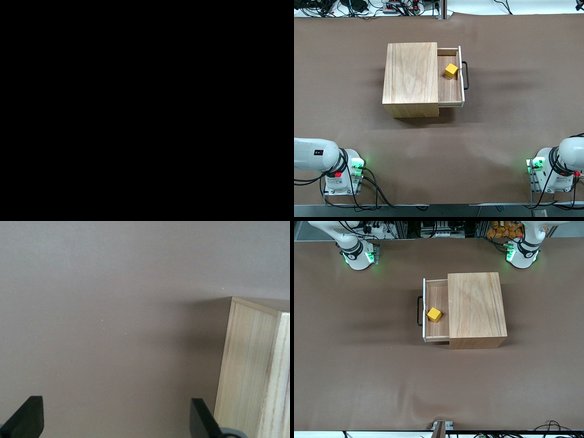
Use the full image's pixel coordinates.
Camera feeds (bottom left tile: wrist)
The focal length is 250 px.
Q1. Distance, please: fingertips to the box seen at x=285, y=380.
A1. About 37.5 cm.

